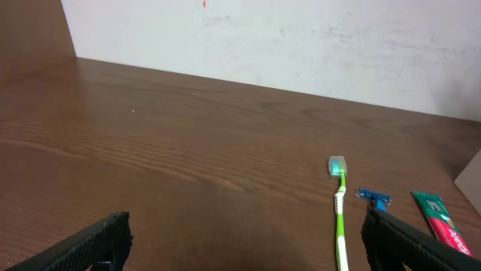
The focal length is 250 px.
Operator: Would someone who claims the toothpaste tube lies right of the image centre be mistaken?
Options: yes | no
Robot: no
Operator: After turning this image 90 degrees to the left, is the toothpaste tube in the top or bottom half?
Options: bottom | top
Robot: top
